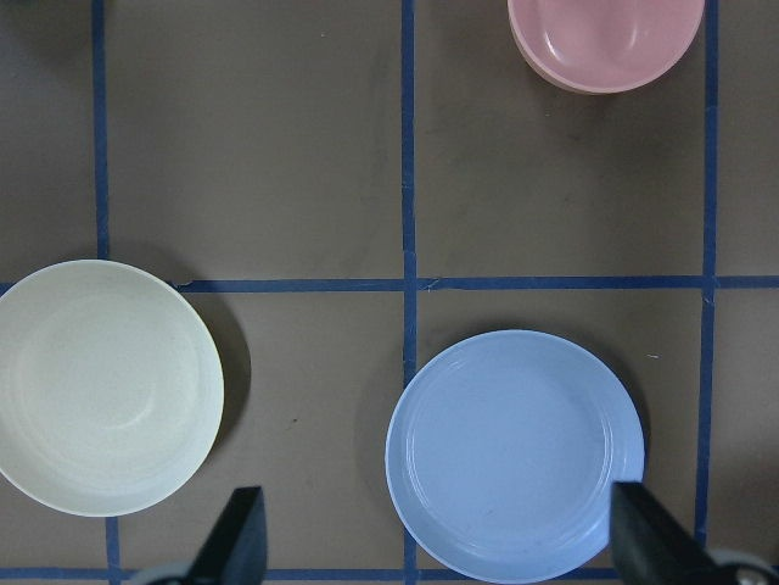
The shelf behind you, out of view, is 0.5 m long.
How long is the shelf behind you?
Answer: 0.5 m
How far should the end effector advance along its axis to be level with the blue plate at (516, 453)? Use mm. Tell me briefly.
Answer: 291mm.
How far apart sideways are the gripper tips and the blue plate at (516, 453), and in what direction? Use mm. Tell me briefly.
Answer: About 89mm right.
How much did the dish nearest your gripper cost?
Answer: I can't tell its price from a photo.
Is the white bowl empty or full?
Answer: The white bowl is empty.
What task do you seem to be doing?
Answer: Picking up or placing dishes
